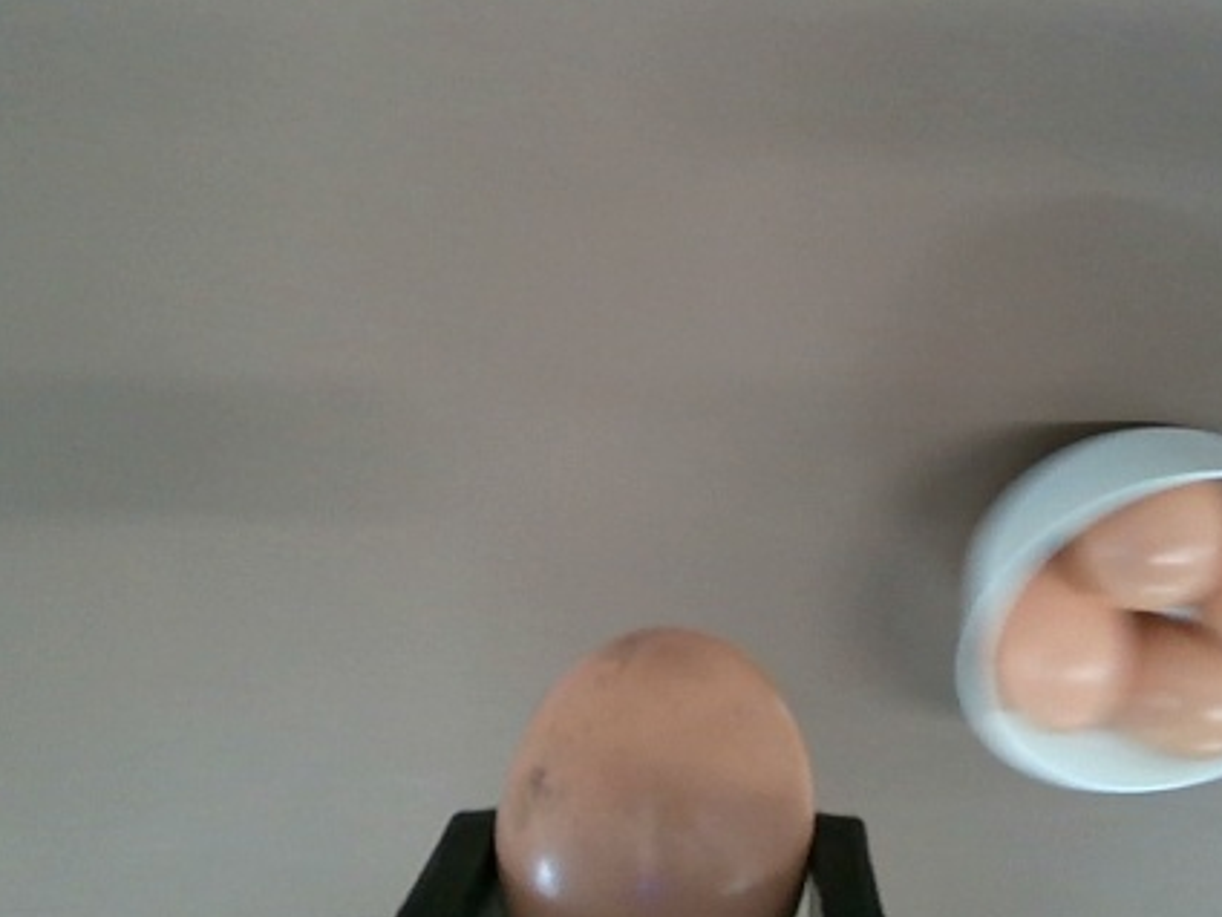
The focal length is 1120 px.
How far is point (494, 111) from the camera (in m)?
0.276
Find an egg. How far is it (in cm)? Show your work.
Location: (658, 829)
Endpoints: (497, 833), (811, 833)
Apparent span = 811 - 497 = 314 px
True span ≈ 4.0 cm
Depth = focal length * true span / apparent span = 1120 * 4.0 / 314 = 14.3 cm
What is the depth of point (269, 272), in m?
0.295
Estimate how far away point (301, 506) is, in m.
0.333
